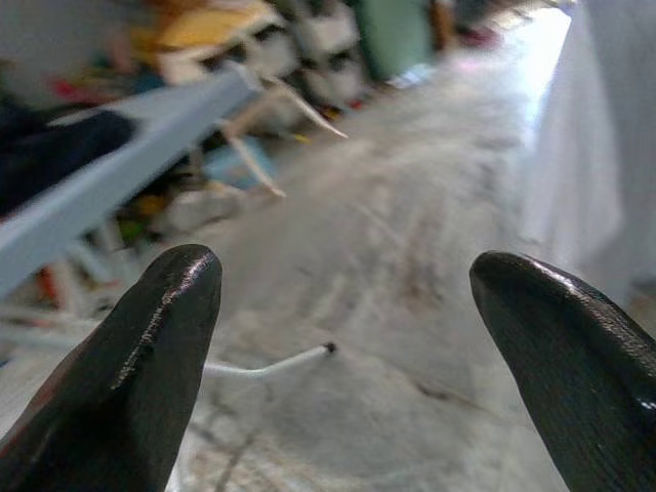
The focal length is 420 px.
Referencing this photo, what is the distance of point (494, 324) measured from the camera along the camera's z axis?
3.81 inches

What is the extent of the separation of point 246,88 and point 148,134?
0.188 m

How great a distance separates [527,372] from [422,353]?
3.157 feet

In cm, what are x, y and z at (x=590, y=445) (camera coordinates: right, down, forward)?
(4.1, 3.2, 6.6)

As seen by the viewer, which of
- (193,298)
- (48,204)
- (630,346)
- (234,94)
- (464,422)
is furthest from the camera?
(464,422)

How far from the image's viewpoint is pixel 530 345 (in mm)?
82

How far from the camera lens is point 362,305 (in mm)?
1188

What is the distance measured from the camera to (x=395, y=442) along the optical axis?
2.883ft

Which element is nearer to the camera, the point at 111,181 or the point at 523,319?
the point at 523,319

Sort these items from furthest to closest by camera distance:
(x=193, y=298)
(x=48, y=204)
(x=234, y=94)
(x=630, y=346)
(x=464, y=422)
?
(x=464, y=422) > (x=234, y=94) > (x=48, y=204) > (x=193, y=298) > (x=630, y=346)

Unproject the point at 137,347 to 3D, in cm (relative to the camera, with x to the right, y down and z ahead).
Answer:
(-2.9, 1.5, 6.2)

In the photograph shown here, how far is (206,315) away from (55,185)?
564 millimetres

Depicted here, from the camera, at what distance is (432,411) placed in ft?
2.940

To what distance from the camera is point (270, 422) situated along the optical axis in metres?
1.021

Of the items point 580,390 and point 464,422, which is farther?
point 464,422

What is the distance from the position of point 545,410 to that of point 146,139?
1.907 ft

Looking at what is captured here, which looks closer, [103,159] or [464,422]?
[103,159]

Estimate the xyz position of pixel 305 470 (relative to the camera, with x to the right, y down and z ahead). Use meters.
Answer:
(-0.059, 0.487, 0.903)

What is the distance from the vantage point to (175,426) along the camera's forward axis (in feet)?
0.251

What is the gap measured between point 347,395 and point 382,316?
0.771 feet

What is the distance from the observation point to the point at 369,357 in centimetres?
105.1

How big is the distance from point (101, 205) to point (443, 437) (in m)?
0.753

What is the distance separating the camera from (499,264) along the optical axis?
3.77 inches
